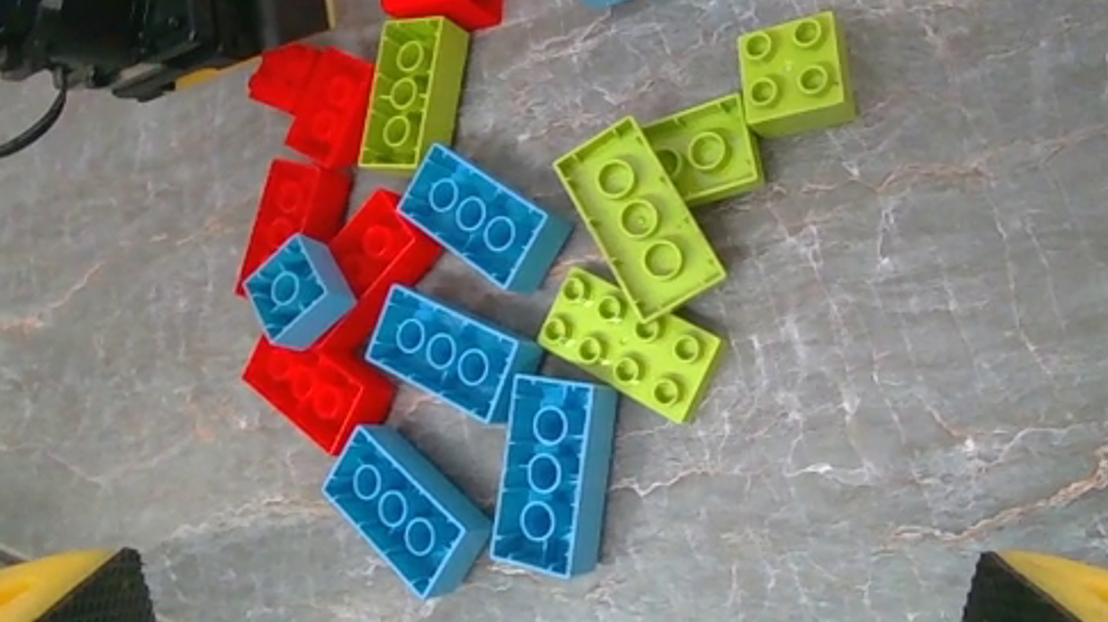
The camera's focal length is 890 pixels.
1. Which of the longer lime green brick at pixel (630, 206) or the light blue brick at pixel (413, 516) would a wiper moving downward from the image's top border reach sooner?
the longer lime green brick
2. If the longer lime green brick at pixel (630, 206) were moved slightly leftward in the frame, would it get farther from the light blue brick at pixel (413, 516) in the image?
no
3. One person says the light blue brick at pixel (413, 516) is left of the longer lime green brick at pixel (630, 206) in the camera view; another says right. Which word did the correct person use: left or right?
left
